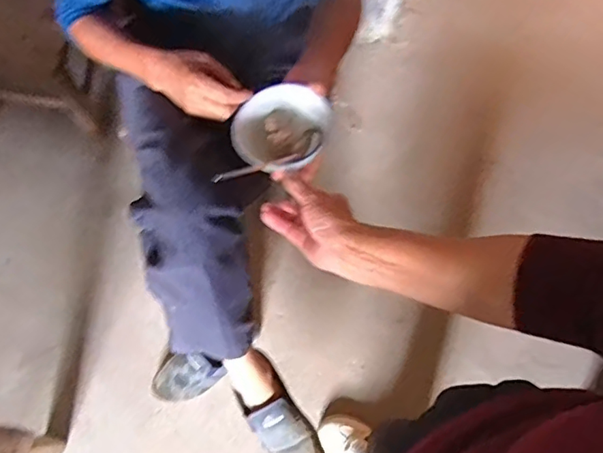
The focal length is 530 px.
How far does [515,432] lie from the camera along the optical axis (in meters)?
0.322

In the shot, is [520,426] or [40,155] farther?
[40,155]

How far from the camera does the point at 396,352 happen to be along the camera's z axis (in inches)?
44.91

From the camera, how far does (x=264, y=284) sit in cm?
122.5

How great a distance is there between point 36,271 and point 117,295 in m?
0.212

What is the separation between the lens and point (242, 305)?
81.8 centimetres

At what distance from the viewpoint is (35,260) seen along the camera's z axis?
4.219 ft

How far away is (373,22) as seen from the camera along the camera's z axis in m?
1.356

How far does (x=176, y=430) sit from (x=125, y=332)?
0.263 m

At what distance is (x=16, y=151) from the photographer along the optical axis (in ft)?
4.476

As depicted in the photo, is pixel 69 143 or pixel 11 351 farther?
pixel 69 143

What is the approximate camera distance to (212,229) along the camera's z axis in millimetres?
704

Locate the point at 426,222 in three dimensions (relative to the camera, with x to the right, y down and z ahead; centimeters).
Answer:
(33.9, -1.2, 144.5)

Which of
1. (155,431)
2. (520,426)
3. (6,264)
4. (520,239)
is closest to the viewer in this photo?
(520,426)

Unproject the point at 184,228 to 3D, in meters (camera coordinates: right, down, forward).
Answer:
(-0.152, 0.002, 0.685)

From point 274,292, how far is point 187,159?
50.0 cm

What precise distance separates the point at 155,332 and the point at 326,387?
0.421m

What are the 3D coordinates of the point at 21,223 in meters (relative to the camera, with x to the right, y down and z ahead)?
(-0.711, -0.008, 1.325)

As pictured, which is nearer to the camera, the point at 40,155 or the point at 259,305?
the point at 259,305

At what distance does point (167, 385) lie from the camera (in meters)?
1.132

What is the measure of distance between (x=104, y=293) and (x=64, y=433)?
12.44 inches

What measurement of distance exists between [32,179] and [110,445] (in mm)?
699

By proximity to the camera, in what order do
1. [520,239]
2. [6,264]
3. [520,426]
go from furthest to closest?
[6,264], [520,239], [520,426]
